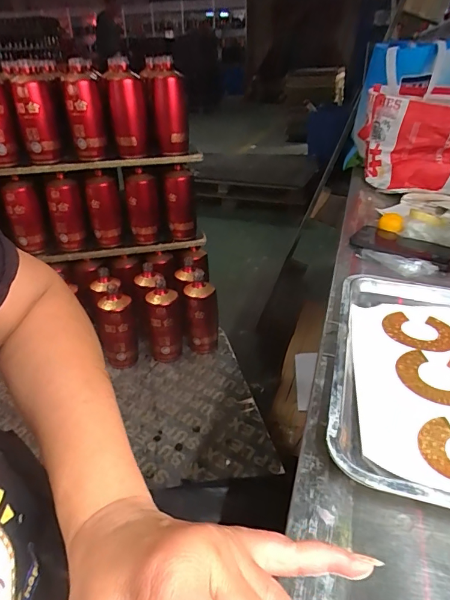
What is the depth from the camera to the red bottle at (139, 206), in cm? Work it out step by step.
Edge pixels: (137, 167), (146, 245)
Real size across the view ~ 20.6 cm
Apparent size = sqrt((146 - 137)**2 + (245 - 167)**2) = 79 px
Focal length ~ 420 px
Distance = focal length * real size / apparent size = 420 * 20.6 / 79 = 109.5 cm
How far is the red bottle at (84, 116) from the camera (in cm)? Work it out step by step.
Edge pixels: (75, 57), (93, 160)
Real size across the view ~ 24.5 cm
Apparent size = sqrt((93 - 75)**2 + (160 - 57)**2) = 105 px
Distance = focal length * real size / apparent size = 420 * 24.5 / 105 = 98.0 cm
